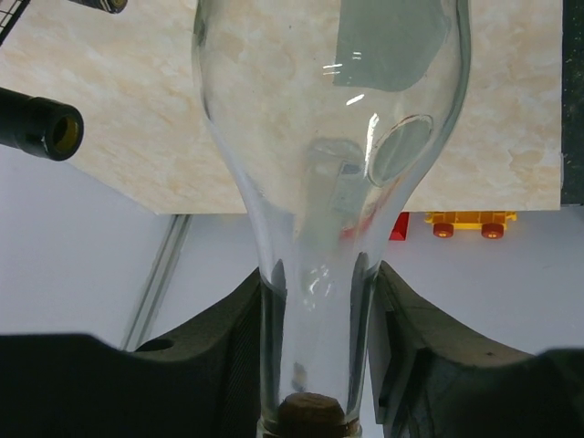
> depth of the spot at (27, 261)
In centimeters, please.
The spot at (27, 261) sits about 63.9 centimeters away.
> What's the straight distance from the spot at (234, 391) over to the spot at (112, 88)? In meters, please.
About 0.443 meters apart.
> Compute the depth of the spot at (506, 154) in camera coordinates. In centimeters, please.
Somewhere near 35.6 centimeters.
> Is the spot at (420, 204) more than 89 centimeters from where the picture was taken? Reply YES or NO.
NO
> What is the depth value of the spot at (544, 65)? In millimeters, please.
I'd estimate 258 millimeters.
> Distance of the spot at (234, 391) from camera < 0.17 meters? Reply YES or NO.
YES
